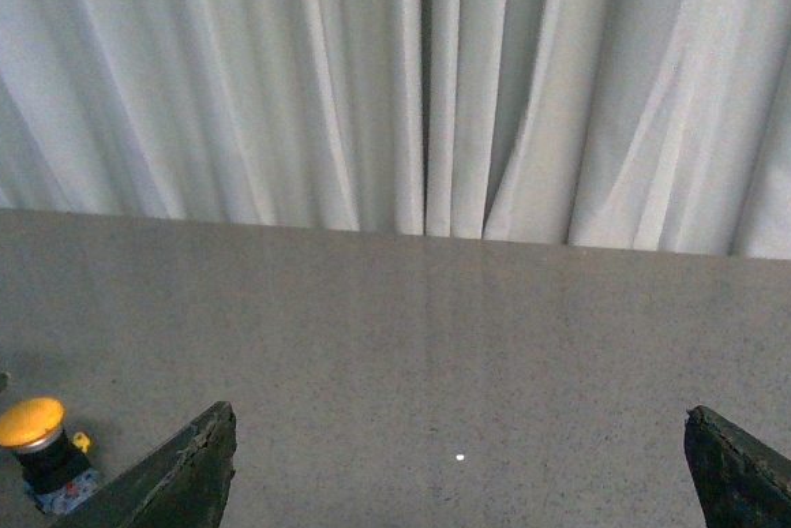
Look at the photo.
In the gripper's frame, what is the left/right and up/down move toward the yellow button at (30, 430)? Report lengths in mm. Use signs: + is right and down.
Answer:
-240, 161
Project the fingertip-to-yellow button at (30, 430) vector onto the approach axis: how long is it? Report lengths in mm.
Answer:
163
